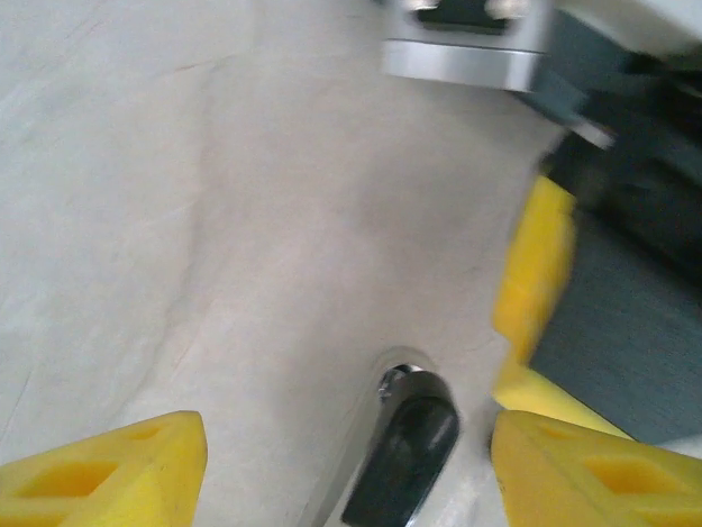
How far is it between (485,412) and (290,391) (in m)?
0.11

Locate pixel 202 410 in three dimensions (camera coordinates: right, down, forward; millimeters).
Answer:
(-76, 76, 224)

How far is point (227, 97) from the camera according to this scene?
0.24m

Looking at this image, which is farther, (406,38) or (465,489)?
(465,489)

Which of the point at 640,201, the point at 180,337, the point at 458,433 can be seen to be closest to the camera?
the point at 640,201

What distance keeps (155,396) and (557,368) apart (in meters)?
0.20

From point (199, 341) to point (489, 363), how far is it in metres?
0.16

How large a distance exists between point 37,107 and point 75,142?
2.7cm

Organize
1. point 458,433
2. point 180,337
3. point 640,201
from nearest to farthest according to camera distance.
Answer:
point 640,201
point 458,433
point 180,337

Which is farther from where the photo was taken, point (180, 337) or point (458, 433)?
point (180, 337)

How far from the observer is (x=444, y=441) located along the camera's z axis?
0.17 m

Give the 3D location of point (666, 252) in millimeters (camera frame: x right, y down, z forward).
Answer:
(66, -2, 92)

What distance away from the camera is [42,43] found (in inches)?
9.14

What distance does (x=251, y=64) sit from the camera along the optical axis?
0.796ft

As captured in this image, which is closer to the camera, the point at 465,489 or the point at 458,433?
the point at 458,433

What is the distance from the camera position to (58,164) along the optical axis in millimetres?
228

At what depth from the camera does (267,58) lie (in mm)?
244

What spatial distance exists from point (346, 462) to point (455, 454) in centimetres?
5.9

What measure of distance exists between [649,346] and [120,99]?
0.26 m

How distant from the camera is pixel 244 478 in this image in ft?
0.73

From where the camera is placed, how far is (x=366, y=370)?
23.4 cm

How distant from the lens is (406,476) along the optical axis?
6.52 inches

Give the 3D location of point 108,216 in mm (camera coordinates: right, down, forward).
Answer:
(-127, -25, 228)
